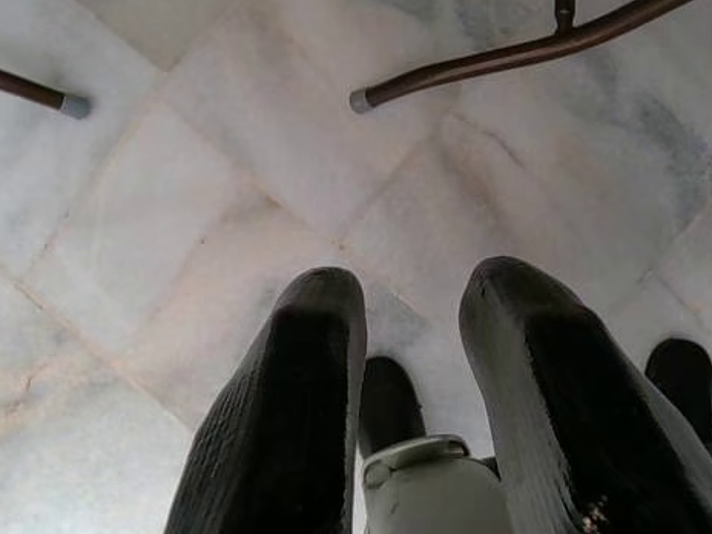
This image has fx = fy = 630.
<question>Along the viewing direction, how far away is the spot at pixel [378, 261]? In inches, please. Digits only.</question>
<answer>27.3</answer>
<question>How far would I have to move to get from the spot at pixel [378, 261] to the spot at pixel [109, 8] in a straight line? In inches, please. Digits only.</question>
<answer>17.3</answer>
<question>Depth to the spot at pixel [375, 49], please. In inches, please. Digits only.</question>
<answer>28.2</answer>
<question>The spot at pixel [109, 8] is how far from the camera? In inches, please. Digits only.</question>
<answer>28.8</answer>
